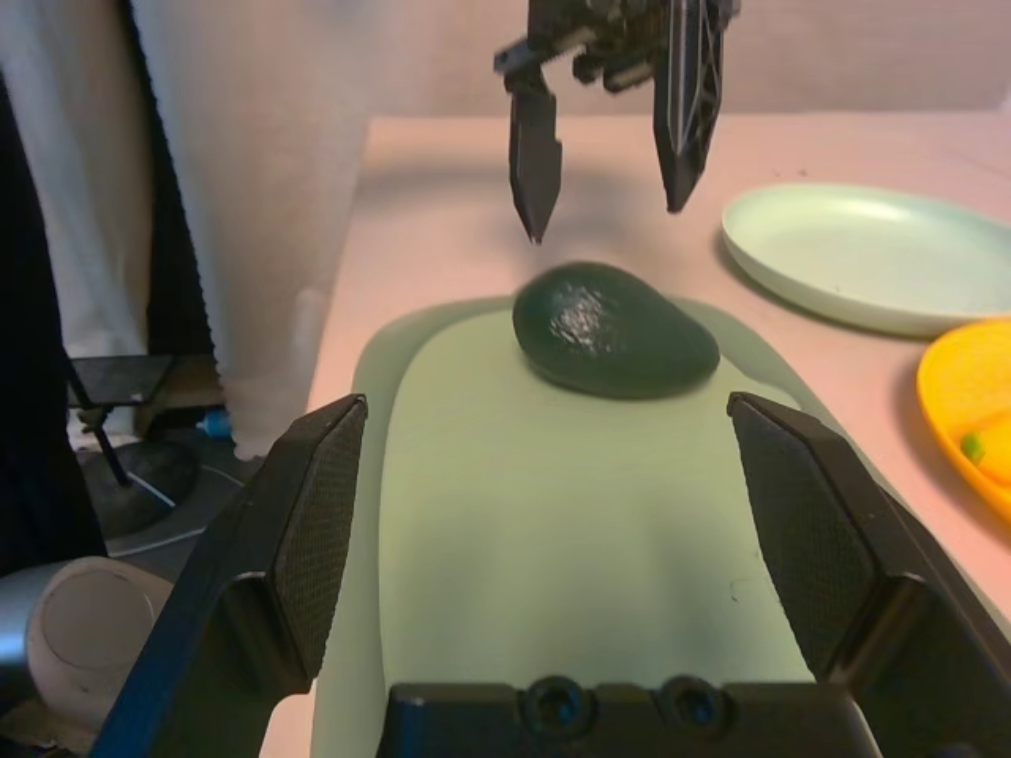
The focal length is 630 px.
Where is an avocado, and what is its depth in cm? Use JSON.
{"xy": [612, 329], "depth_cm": 27.1}
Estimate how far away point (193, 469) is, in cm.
100.5
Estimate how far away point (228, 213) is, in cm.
89.1
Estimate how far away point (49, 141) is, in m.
0.78
